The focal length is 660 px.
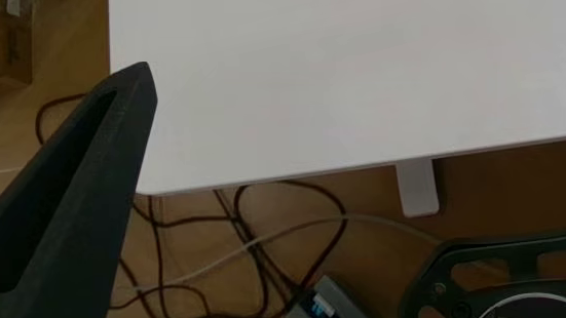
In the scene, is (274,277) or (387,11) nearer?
(387,11)

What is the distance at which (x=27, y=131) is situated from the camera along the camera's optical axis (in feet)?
4.582

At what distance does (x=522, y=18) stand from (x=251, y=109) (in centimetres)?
18.4

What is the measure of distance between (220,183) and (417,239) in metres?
0.743

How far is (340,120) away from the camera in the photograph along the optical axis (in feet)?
1.392

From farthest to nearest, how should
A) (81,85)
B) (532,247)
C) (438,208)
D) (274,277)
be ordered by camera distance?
(81,85) > (274,277) > (438,208) > (532,247)

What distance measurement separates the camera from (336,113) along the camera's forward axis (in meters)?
0.425

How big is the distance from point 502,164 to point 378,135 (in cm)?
74.2

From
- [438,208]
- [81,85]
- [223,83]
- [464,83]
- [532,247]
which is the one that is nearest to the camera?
[532,247]

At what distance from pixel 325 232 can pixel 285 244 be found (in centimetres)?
7.6

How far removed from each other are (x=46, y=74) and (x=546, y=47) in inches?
47.24

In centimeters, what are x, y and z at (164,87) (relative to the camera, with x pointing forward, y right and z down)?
(46.7, -7.9, -5.0)

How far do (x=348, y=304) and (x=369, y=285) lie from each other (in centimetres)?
5.1

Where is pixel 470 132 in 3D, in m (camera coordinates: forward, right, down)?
(0.396, 0.116, -0.016)

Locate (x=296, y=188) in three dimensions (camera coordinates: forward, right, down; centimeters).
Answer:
(120.6, 2.8, 5.1)

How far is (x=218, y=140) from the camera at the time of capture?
44.9cm

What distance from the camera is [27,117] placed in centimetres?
140.1

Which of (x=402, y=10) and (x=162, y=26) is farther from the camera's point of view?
(x=162, y=26)

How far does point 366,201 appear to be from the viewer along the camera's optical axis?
1.159 m

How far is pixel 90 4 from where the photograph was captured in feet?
4.559

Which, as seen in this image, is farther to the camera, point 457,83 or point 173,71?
point 173,71

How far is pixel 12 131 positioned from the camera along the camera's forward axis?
1407 mm

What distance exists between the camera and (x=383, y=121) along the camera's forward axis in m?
0.415
